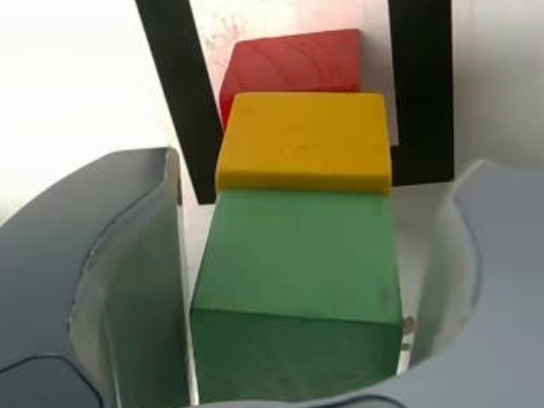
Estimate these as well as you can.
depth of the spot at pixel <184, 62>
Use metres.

approx. 0.220 metres

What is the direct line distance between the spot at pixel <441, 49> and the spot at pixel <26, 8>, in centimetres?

approx. 14.0 centimetres

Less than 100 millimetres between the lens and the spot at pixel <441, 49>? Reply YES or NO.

NO

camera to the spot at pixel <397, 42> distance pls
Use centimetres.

approx. 21.1 centimetres

